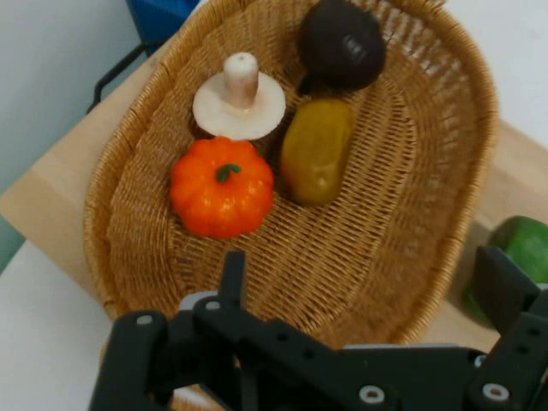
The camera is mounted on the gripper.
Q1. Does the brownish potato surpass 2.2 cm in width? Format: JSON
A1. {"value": true}

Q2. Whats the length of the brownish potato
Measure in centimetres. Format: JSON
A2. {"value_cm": 9.1}

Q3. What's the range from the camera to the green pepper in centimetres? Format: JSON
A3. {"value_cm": 38.0}

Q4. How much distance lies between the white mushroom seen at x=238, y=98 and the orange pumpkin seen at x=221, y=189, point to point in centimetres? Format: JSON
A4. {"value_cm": 8.2}

